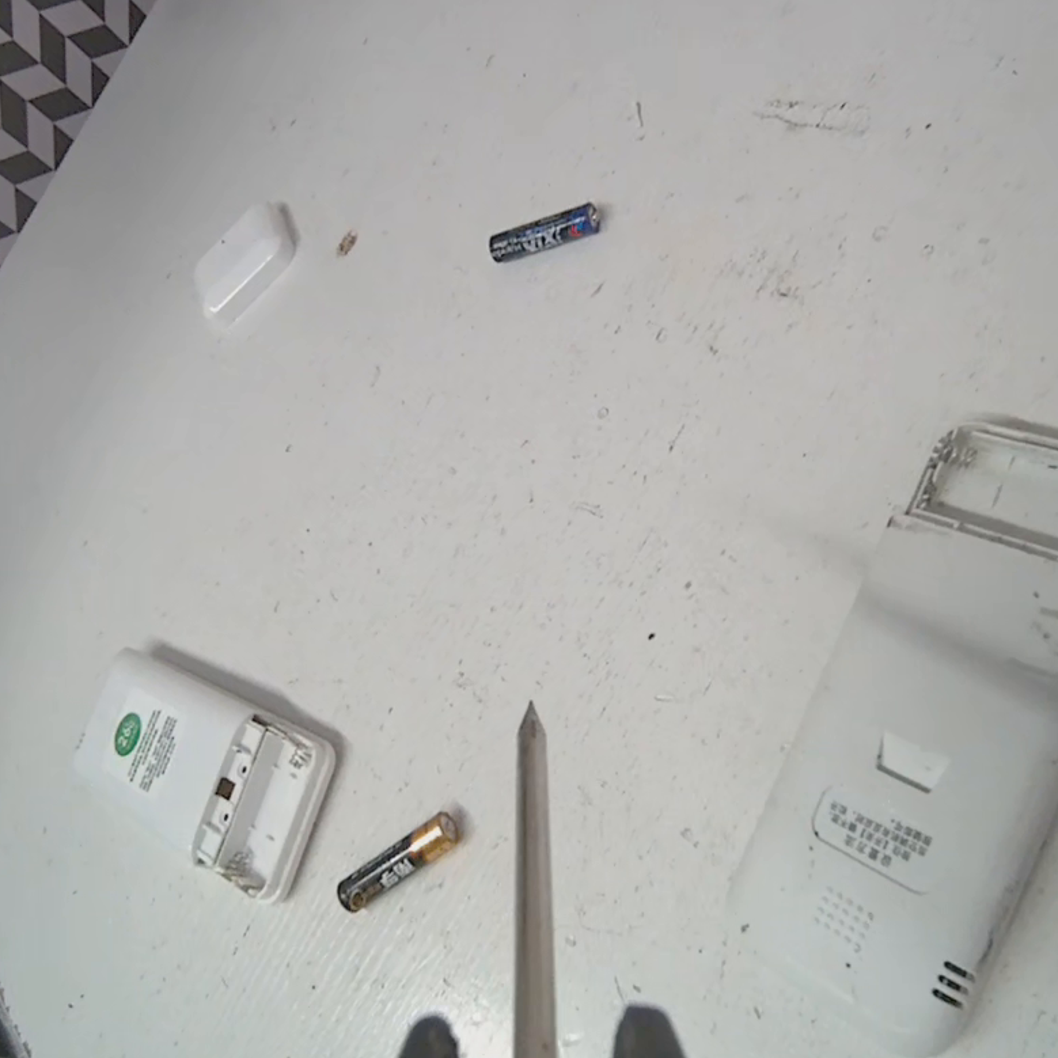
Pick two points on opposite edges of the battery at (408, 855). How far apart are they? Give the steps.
Actual size: about 4.5 cm
Edges: (340, 902), (457, 823)
Apparent size = sqrt((457 - 340)^2 + (902 - 823)^2) = 141 px
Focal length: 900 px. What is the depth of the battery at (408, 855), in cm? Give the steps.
Distance = focal length * actual size / apparent size = 900 * 4.5 / 141 = 28.7 cm
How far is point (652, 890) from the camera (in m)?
0.236
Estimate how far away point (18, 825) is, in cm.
39.0
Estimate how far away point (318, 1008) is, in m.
0.278
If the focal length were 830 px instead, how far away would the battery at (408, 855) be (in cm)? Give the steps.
Distance = focal length * actual size / apparent size = 830 * 4.5 / 141 = 26.5 cm
